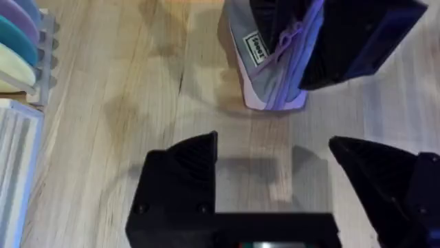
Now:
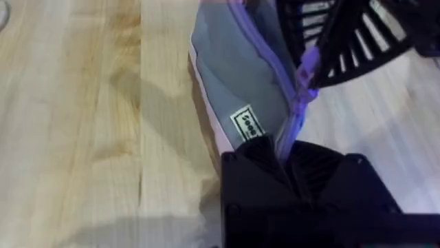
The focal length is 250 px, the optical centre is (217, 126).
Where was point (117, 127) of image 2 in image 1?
[168, 34]
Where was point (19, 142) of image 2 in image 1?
[96, 34]
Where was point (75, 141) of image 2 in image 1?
[137, 39]
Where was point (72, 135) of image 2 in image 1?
[134, 34]
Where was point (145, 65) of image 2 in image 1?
out of view
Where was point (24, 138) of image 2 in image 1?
[100, 31]
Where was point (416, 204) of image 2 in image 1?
[404, 139]
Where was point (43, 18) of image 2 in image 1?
out of view
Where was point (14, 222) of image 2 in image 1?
[93, 89]
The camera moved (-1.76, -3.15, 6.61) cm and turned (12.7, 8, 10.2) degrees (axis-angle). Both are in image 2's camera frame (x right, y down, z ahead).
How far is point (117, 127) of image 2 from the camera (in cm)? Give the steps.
In image 1: (168, 34)
Lens distortion: small
Without the rotation = (168, 34) rotated by (-12.7, -8, -10.2) degrees = (123, 103)
Disparity in y = 103 - 127 = -24 px
Pixels from centre = 103 - 126 = -23 px
Depth = (focal length · move down - pixels from centre · move ahead) / disparity = (250 · (-3.15) - (-23) · 6.61) / (-24) = (-787.5 - (-152.03)) / (-24) = -635.47 / (-24) = 26.5 cm
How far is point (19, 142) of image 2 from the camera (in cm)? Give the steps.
In image 1: (96, 34)
Lens distortion: small
Without the rotation = (96, 34) rotated by (-12.7, -8, -10.2) degrees = (46, 114)
Disparity in y = 114 - 142 = -28 px
Pixels from centre = 114 - 126 = -12 px
Depth = (focal length · move down - pixels from centre · move ahead) / disparity = (250 · (-3.15) - (-12) · 6.61) / (-28) = (-787.5 - (-79.32)) / (-28) = -708.18 / (-28) = 25.3 cm
